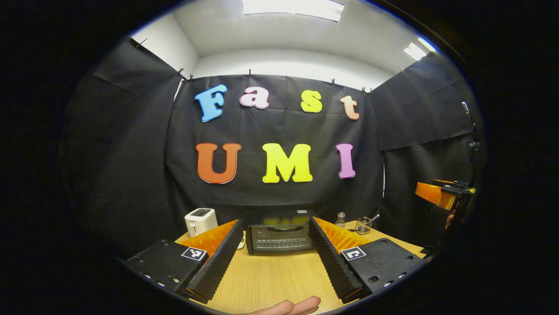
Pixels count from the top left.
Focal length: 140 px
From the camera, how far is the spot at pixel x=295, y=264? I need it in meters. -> 0.397 meters
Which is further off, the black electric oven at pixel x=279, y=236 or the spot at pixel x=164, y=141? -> the spot at pixel x=164, y=141
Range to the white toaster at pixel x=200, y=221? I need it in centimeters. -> 51.1 centimeters
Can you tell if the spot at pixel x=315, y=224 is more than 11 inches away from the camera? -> no
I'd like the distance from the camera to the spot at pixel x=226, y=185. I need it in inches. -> 31.5 inches
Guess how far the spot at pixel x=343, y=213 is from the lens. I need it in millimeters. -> 560 millimeters
